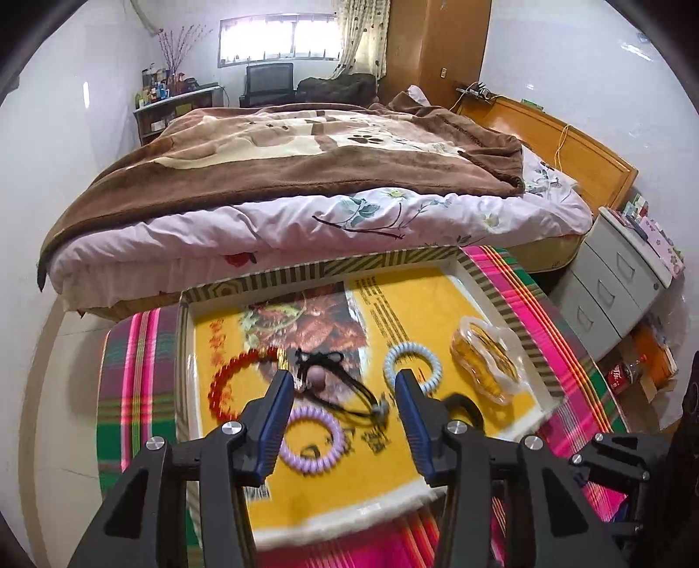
In camera coordinates, pixel (254, 344) has a depth of 23.8 cm.
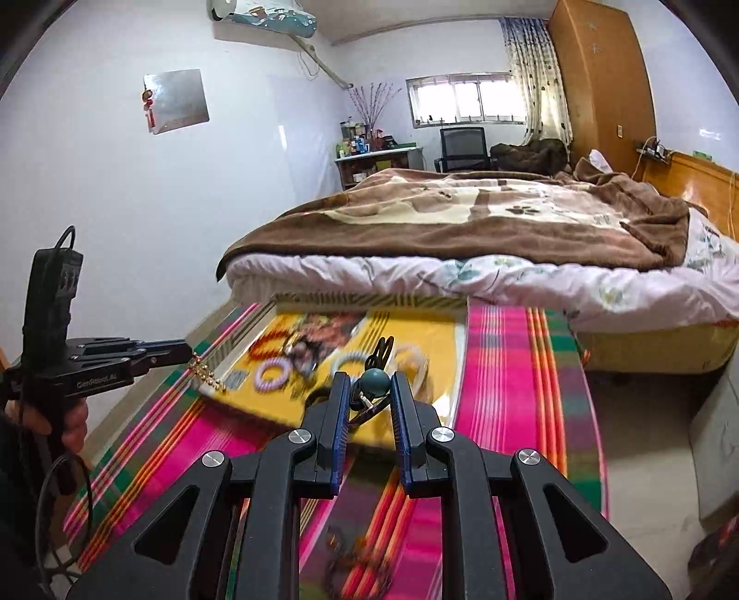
In camera coordinates, pixel (462, 158) has a depth of 226.9 cm.
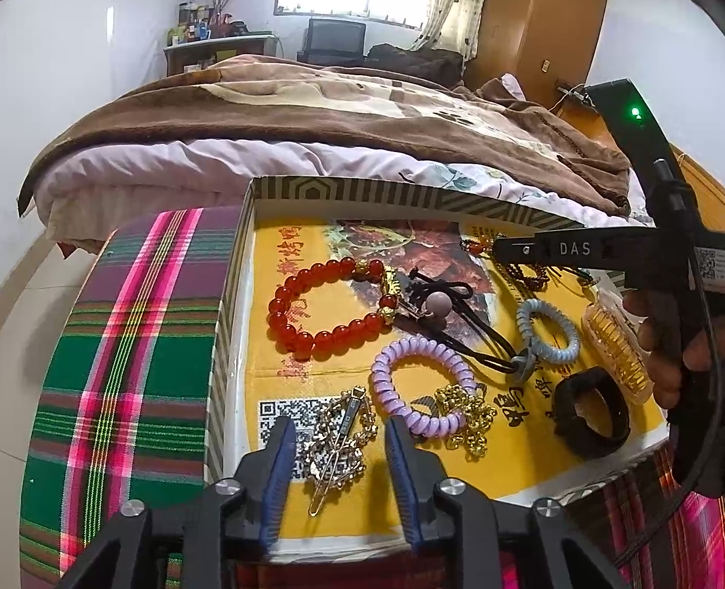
In camera coordinates, pixel (423, 277) has a depth of 20.0 cm.
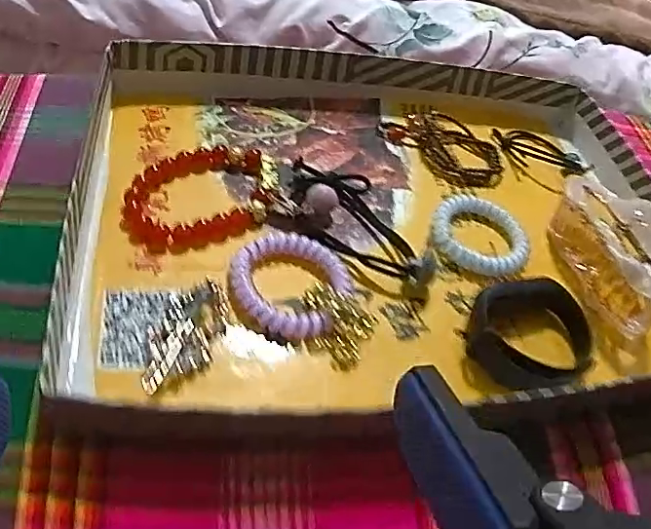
In camera coordinates, pixel (332, 340) has a depth of 24.8 cm.
